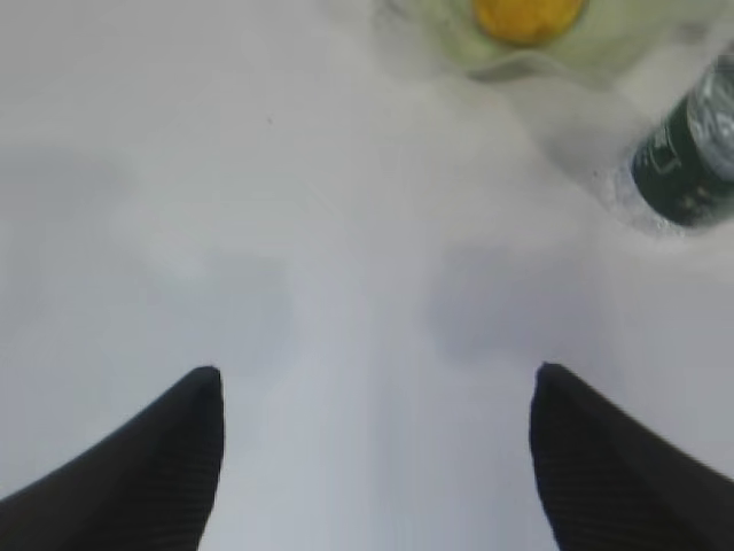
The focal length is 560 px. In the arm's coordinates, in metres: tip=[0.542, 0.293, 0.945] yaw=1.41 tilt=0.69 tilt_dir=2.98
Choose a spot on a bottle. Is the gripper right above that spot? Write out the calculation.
Bottle: pixel (694, 160)
Where the gripper would land: (371, 427)
Gap right in the picture ≈ 0.135 m
Gap up in the picture ≈ 0.108 m
Picture right, in the arm's axes = (cos(yaw), sin(yaw)) = (cos(1.41), sin(1.41)) = (0.160, 0.987)
Picture up, in the arm's axes = (-sin(yaw), cos(yaw)) = (-0.987, 0.160)
Move = gap right × picture right + gap up × picture up = 0.135 × (0.160, 0.987) + 0.108 × (-0.987, 0.160) = (-0.085, 0.151) m
Target = tip + move = (0.542, 0.293) + (-0.085, 0.151) = (0.457, 0.444) m
Length of the move = √((-0.085)² + 0.151²) = 0.173 m
Lined up (within 0.02 m)? 0.173 ≥ 0.02, so no
